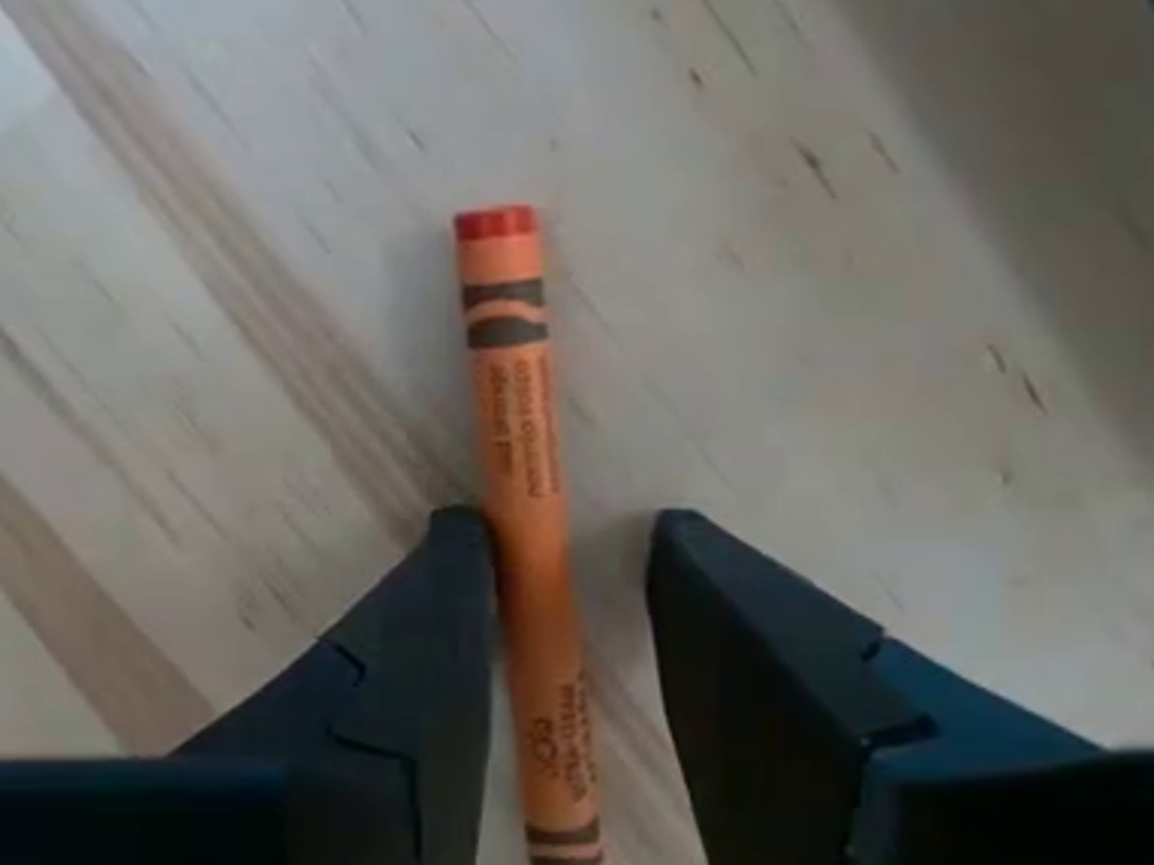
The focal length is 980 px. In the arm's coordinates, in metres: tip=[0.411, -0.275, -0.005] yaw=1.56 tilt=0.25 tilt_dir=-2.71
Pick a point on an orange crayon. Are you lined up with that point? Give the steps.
Orange crayon: pixel (522, 553)
Spot straight below the gripper: (589, 551)
Offset right in the picture ≈ -0.007 m
Offset up in the picture ≈ 0.003 m
Picture right, in the arm's axes = (cos(yaw), sin(yaw)) = (cos(1.56), sin(1.56)) = (0.011, 1.000)
Picture up, in the arm's axes = (-sin(yaw), cos(yaw)) = (-1.000, 0.011)
Move = offset right · picture right + offset up · picture up = -0.007 · (0.011, 1.000) + 0.003 · (-1.000, 0.011) = (-0.003, -0.007) m
Target = tip + move = (0.411, -0.275) + (-0.003, -0.007) = (0.408, -0.282) m
Distance to move = √((-0.003)² + (-0.007)²) = 0.008 m
Lined up (within 0.02 m)? 0.008 < 0.02, so yes
